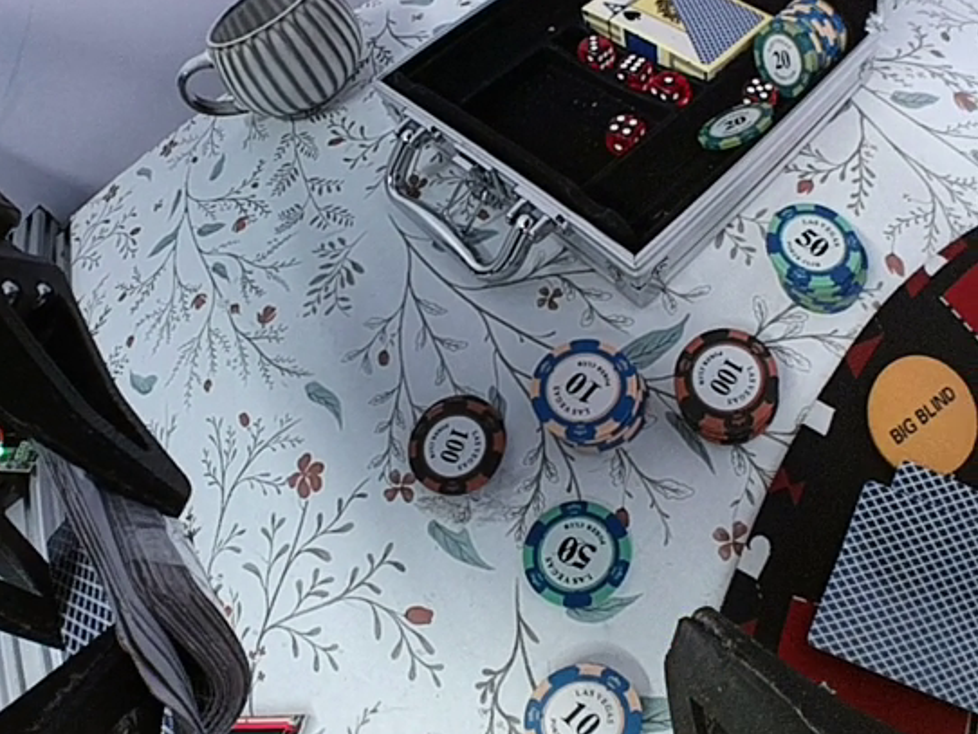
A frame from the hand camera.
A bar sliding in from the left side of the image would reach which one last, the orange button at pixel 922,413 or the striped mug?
the orange button
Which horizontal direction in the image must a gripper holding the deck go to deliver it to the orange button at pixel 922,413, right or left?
right
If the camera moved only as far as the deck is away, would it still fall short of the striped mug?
yes
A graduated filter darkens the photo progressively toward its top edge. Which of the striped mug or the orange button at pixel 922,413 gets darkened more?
the striped mug
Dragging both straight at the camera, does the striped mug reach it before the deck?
no
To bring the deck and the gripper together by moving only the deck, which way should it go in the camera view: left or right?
right
